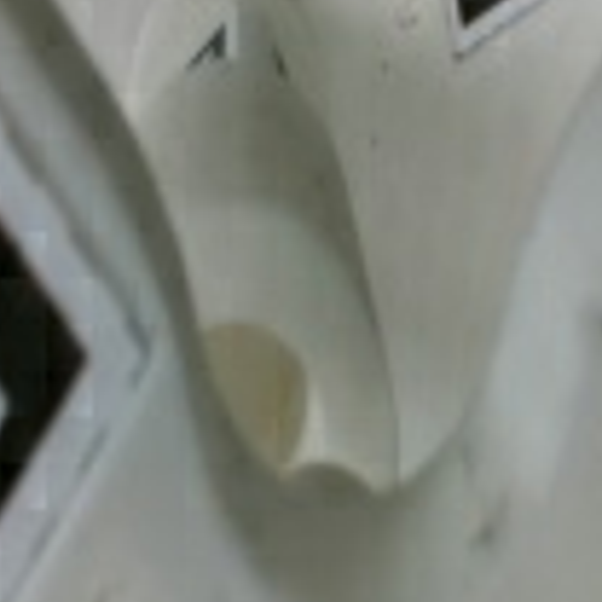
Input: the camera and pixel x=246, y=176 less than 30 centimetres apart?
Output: Yes
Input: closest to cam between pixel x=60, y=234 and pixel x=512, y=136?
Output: Going with pixel x=60, y=234.
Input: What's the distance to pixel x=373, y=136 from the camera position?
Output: About 20.5 centimetres.
